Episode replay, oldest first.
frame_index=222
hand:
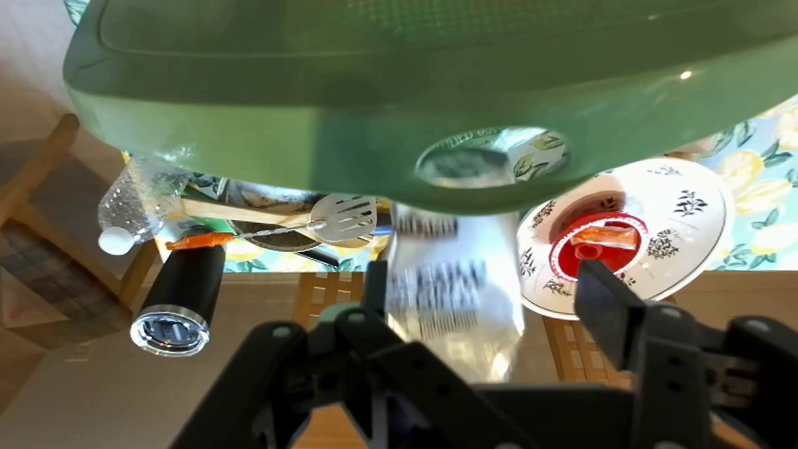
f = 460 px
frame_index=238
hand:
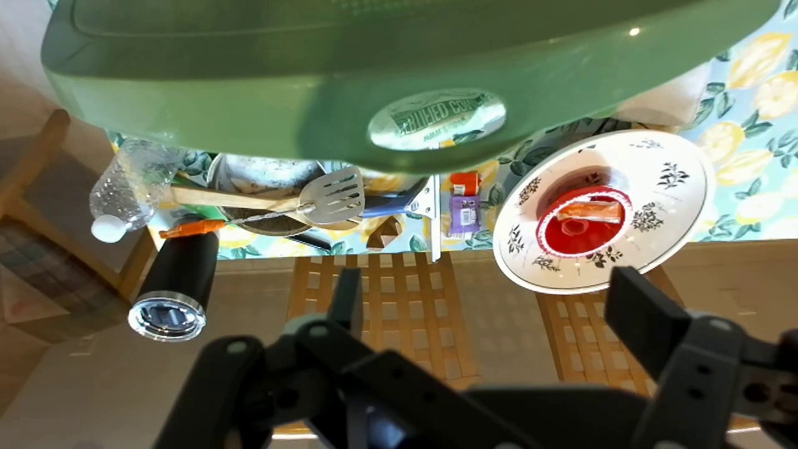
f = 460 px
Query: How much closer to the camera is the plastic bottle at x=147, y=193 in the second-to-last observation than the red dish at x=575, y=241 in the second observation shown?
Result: 24.6 centimetres.
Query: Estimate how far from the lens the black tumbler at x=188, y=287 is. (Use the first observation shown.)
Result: 60.6 centimetres.
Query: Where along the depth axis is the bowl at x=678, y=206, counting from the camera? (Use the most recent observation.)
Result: 72.4 centimetres.
